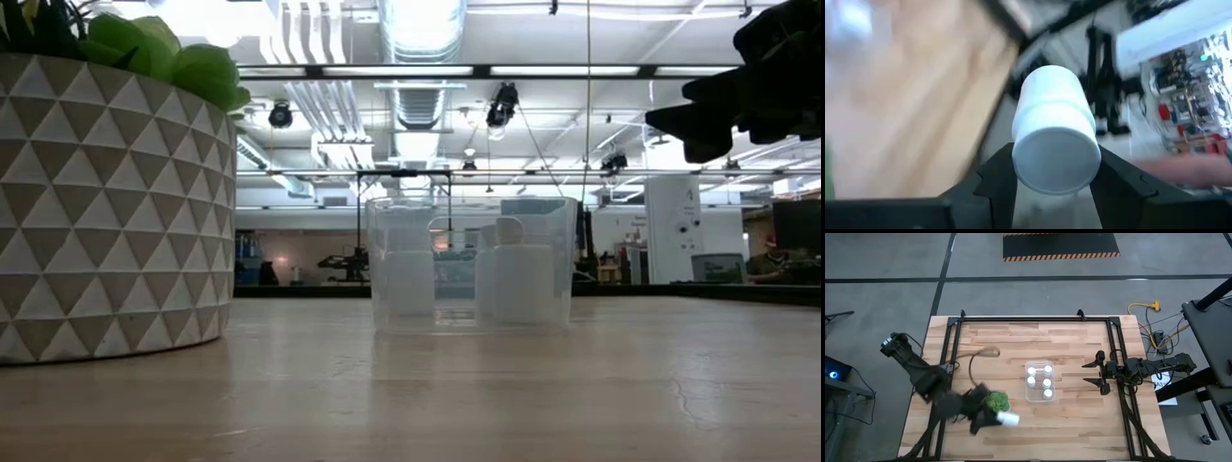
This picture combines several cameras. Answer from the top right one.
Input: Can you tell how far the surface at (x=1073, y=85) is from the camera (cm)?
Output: Roughly 12.2 cm.
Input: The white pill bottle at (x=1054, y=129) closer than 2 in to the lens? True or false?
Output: false
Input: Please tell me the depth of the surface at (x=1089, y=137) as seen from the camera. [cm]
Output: 8.2 cm from the camera.
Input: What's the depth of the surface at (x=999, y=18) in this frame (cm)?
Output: Somewhere near 78.4 cm.
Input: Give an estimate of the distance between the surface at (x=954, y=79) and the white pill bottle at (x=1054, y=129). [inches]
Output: That's roughly 19.6 in.
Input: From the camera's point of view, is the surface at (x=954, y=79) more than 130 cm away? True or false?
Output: false
